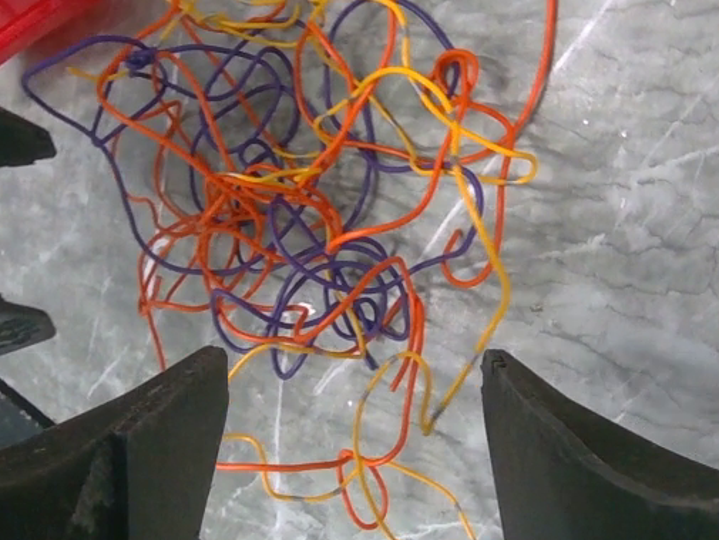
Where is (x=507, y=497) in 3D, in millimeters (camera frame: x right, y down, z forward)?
(29, 44, 118)

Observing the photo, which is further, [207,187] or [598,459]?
[207,187]

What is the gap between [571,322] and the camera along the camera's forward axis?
0.578ft

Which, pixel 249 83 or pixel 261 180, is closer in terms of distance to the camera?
pixel 261 180

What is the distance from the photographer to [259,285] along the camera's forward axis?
0.792 ft

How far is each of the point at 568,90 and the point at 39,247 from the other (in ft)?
0.908

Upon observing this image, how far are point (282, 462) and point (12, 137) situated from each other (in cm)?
16.2

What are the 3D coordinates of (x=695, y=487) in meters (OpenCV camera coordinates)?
(0.037, 0.024, 0.065)

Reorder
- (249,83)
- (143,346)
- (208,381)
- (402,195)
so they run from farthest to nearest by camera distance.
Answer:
(143,346), (249,83), (402,195), (208,381)

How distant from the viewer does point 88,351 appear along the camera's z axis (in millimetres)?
315

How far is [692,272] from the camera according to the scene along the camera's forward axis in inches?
6.17

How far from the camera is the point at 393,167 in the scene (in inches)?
7.89

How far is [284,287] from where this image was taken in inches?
9.21

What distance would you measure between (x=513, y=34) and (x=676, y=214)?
67 millimetres

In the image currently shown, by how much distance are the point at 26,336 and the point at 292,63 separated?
0.124 meters

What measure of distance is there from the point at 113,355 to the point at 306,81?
0.172m

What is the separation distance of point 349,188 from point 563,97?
0.247ft

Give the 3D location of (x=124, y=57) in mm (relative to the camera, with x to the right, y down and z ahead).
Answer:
(-98, -89, 262)

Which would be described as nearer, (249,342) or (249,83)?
(249,83)

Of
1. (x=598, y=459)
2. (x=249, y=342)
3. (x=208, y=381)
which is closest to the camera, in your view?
(x=598, y=459)

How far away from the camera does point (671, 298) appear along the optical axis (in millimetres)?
161

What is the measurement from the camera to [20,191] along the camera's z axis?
0.327 m

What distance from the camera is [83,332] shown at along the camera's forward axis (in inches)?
12.41
